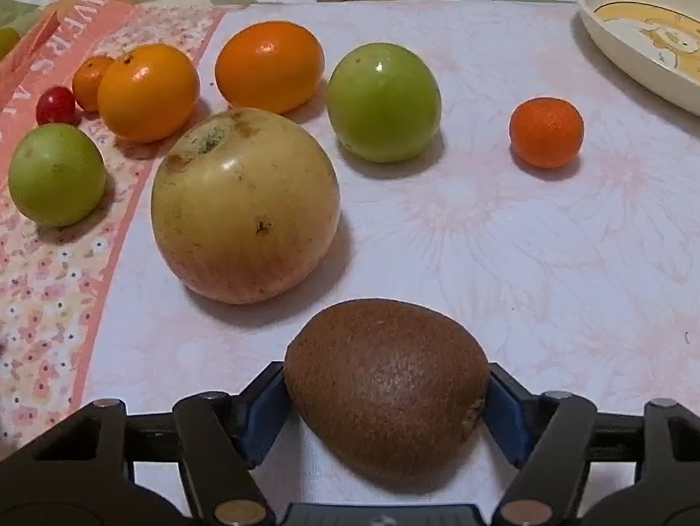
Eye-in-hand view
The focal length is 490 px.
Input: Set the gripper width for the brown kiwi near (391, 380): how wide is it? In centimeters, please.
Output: It measures about 5.5 centimeters.
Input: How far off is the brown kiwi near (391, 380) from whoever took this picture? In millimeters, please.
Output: It's 123 millimeters away.
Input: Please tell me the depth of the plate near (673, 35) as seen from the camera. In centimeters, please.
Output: Roughly 30.8 centimeters.
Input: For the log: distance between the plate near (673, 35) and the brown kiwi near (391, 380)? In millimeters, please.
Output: Approximately 360 millimeters.
